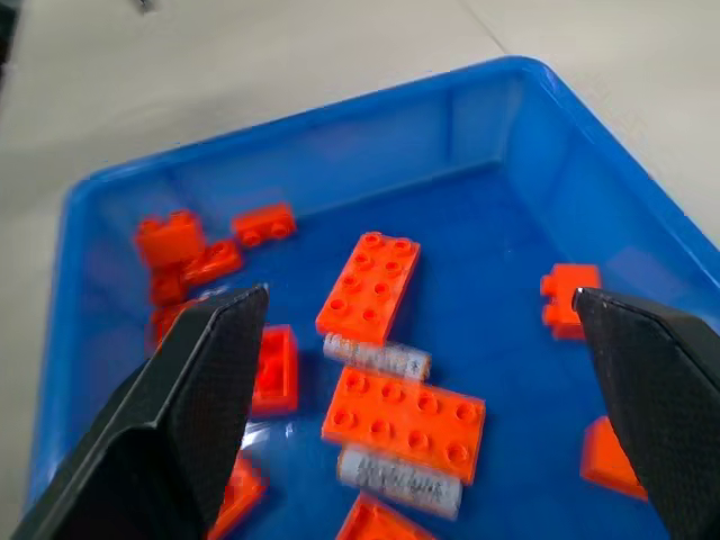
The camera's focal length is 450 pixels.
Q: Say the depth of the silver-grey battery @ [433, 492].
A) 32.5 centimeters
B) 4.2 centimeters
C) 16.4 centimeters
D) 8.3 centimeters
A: C)
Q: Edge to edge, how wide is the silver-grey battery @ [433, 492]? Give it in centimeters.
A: 1.4 centimeters
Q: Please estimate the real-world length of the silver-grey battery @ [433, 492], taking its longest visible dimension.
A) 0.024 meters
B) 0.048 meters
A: B)
